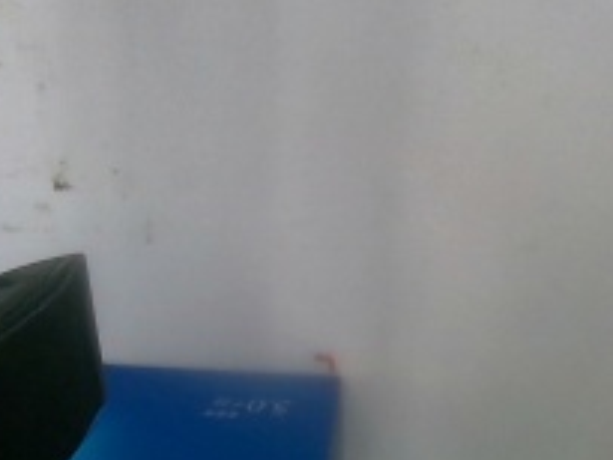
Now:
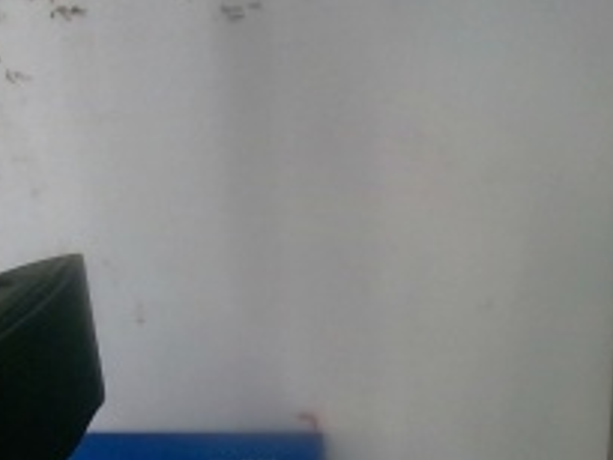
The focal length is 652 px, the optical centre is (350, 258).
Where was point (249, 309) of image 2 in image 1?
[270, 234]
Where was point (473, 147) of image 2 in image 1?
[535, 66]
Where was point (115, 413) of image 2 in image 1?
[116, 347]
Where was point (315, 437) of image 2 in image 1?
[332, 381]
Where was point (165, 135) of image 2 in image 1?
[192, 30]
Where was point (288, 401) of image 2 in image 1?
[304, 341]
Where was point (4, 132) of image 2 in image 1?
[10, 14]
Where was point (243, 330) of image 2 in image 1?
[262, 257]
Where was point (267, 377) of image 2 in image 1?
[284, 313]
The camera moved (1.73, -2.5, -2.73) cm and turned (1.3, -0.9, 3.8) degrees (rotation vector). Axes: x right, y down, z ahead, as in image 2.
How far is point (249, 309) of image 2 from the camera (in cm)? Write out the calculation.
In image 1: (270, 234)
Lens distortion: small
Without the rotation = (270, 234) rotated by (-1.3, 0.9, -3.8) degrees = (279, 254)
Shift in y = 254 − 309 = -55 px
Pixels from centre = 254 − 258 = -4 px
Depth = (focal length × move down − pixels from centre × move ahead) ÷ shift = (652 × (-2.5) − (-4) × (-2.73)) ÷ (-55) = (-1630 − 10.92) ÷ (-55) = -1640.92 ÷ (-55) = 29.8 cm
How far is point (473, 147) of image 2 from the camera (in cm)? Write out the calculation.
In image 1: (535, 66)
Lens distortion: small
Without the rotation = (535, 66) rotated by (-1.3, 0.9, -3.8) degrees = (532, 69)
Shift in y = 69 − 147 = -78 px
Pixels from centre = 69 − 258 = -189 px
Depth = (focal length × move down − pixels from centre × move ahead) ÷ shift = (652 × (-2.5) − (-189) × (-2.73)) ÷ (-78) = (-1630 − 515.97) ÷ (-78) = -2145.97 ÷ (-78) = 27.5 cm
